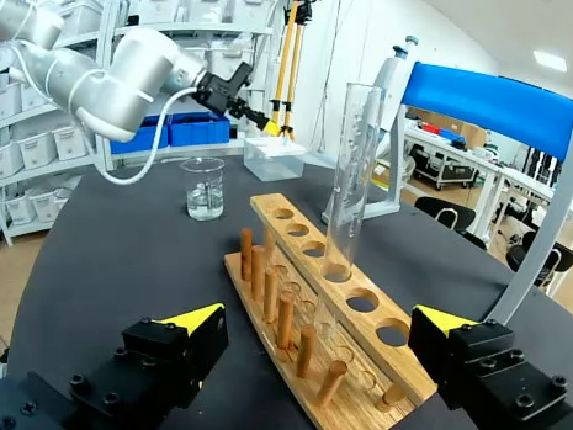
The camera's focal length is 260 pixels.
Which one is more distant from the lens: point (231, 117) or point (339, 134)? Point (339, 134)
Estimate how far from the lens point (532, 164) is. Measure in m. 1.88 metres
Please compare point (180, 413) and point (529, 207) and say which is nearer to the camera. Point (180, 413)
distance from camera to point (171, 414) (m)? 0.14 metres
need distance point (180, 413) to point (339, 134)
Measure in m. 2.96 metres
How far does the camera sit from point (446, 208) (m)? 1.00 metres
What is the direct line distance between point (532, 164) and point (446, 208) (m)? 2.27 metres
